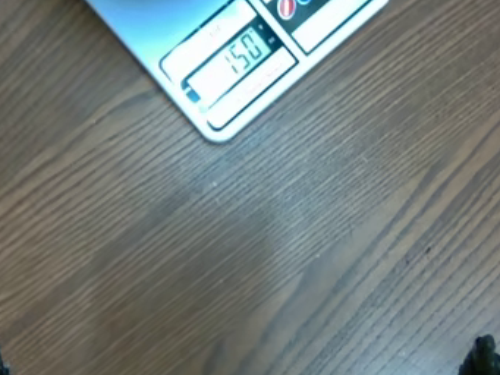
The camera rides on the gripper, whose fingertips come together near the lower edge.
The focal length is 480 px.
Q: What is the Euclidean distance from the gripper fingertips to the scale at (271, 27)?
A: About 24.2 cm straight-line.
